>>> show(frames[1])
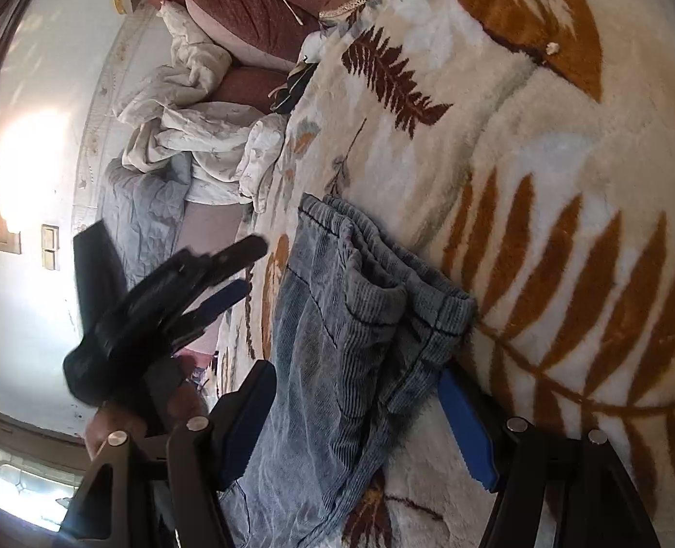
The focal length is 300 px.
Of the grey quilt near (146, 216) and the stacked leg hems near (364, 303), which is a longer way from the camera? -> The grey quilt.
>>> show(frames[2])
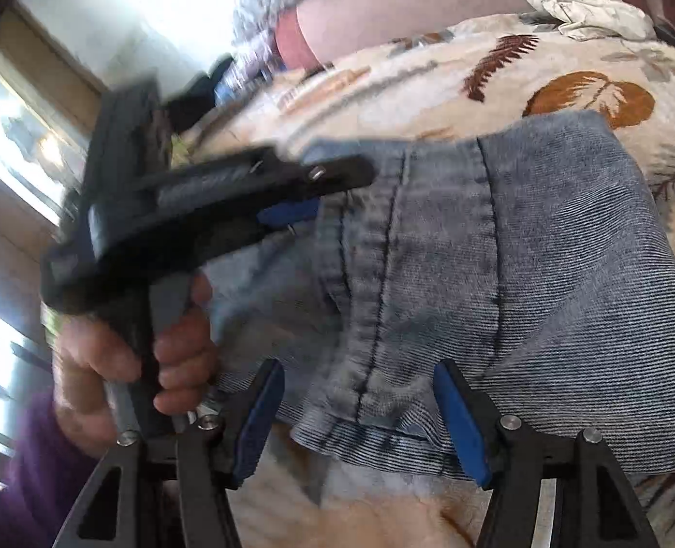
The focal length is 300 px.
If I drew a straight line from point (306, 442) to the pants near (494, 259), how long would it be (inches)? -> 4.7in.
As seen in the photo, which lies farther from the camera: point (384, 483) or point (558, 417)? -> Point (384, 483).
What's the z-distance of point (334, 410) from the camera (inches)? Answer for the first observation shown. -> 6.2in.
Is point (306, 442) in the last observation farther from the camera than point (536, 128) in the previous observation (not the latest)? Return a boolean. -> True
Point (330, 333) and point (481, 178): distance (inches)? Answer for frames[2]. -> 4.6in.
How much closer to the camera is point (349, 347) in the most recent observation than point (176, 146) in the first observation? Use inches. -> 15.0in.
